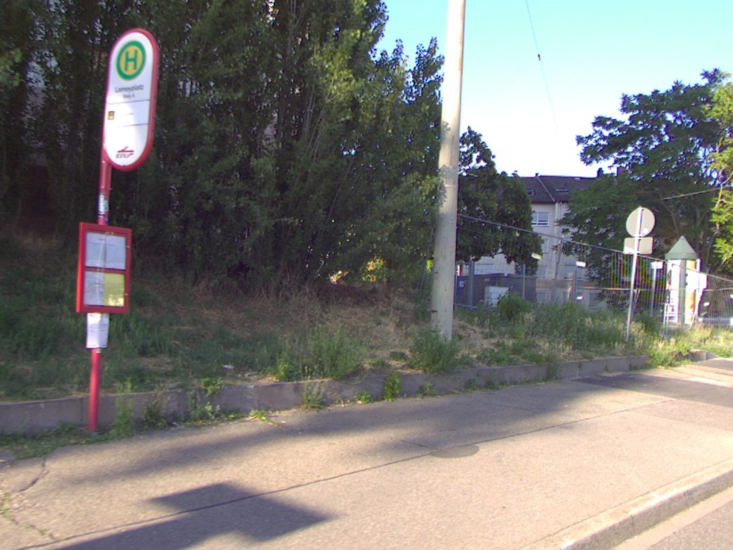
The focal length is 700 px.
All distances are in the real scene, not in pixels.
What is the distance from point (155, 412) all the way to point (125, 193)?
4.55 metres

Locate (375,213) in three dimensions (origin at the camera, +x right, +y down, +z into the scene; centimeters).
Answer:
(11, -89, 1095)

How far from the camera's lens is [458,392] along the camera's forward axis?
31.6ft

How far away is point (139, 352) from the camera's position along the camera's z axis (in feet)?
25.9

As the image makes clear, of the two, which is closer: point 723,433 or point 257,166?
point 723,433

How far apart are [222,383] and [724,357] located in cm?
1350

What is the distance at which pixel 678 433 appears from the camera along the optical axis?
786 centimetres

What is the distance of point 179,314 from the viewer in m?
9.56

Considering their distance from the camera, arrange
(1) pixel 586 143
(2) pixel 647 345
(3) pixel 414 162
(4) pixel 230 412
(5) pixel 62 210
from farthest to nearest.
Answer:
1. (1) pixel 586 143
2. (2) pixel 647 345
3. (3) pixel 414 162
4. (5) pixel 62 210
5. (4) pixel 230 412

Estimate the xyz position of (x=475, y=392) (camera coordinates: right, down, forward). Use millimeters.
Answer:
(1436, 1524, 9619)

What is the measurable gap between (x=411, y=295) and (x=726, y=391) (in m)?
5.54

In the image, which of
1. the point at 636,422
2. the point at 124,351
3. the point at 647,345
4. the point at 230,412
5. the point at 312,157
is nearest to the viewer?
the point at 230,412

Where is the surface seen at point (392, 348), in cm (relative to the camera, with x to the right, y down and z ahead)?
(36, 104, 1048)

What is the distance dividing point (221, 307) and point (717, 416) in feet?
21.5

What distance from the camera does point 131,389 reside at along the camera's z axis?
6337 mm

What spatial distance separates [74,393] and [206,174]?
16.1ft

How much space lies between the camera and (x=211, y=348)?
8.45m

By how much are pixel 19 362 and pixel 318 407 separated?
125 inches

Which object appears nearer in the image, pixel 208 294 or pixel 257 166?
pixel 257 166

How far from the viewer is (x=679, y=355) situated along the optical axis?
15.6 m

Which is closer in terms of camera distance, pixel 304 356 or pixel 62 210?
pixel 304 356

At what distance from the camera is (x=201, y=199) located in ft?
32.0

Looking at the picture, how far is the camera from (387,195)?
11216 millimetres
